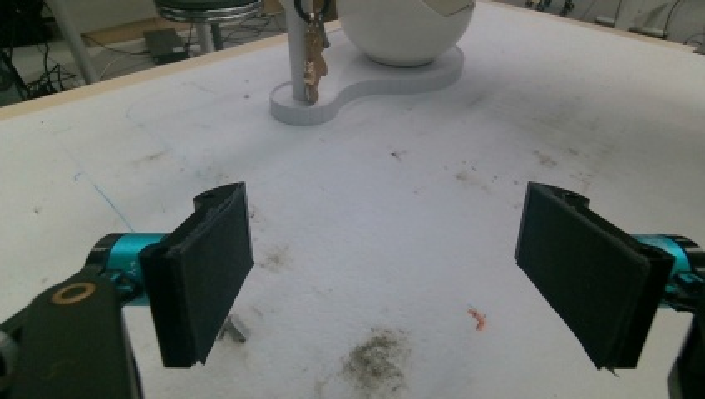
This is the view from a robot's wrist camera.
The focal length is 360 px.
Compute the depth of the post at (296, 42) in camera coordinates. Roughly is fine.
Its depth is about 11 inches.
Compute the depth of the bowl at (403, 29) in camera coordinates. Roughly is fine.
Its depth is about 13 inches.
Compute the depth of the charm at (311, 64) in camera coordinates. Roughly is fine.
Its depth is about 11 inches.
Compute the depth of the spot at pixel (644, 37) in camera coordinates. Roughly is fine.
Its depth is about 21 inches.
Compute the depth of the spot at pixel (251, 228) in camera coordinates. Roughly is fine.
Its depth is about 8 inches.
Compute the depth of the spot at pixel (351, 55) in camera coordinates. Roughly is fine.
Its depth is about 15 inches.
